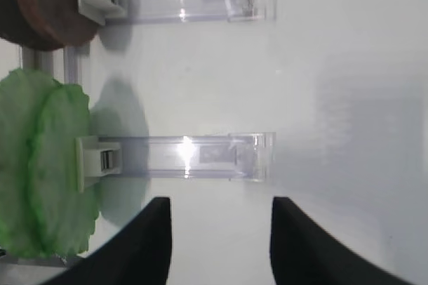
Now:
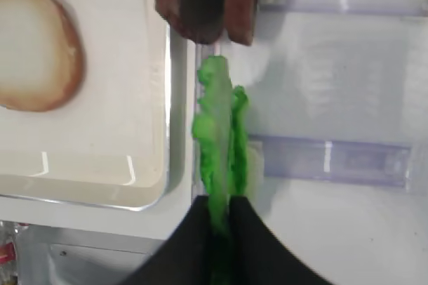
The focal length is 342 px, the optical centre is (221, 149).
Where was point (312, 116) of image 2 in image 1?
[166, 117]
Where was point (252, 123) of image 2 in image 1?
[113, 126]
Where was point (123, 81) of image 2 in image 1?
out of view
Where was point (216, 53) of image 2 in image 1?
[76, 64]
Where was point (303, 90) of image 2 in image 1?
[155, 93]
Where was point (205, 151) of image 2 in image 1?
moved
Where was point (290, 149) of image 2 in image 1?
[150, 149]
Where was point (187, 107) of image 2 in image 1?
hidden
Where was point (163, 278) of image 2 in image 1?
on the gripper
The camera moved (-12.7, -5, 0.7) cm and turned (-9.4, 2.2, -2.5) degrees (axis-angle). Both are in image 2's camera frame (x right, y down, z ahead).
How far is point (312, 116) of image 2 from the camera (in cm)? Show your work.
In image 1: (166, 117)
Lens distortion: small
Without the rotation = (166, 117) rotated by (9.4, -2.2, 2.5) degrees = (153, 56)
Disparity in x = 153 - 312 = -159 px
Pixels from centre = 153 - 221 = -68 px
Depth = (focal length * move right - pixels from centre * move ahead) / disparity = (342 * (-12.7) - (-68) * 0.7) / (-159) = (-4343.4 - (-47.6)) / (-159) = -4295.8 / (-159) = 27.0 cm
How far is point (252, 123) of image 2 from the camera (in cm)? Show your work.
In image 1: (113, 126)
Lens distortion: small
Without the rotation = (113, 126) rotated by (9.4, -2.2, 2.5) degrees = (98, 63)
Disparity in x = 98 - 252 = -154 px
Pixels from centre = 98 - 221 = -123 px
Depth = (focal length * move right - pixels from centre * move ahead) / disparity = (342 * (-12.7) - (-123) * 0.7) / (-154) = (-4343.4 - (-86.1)) / (-154) = -4257.3 / (-154) = 27.6 cm
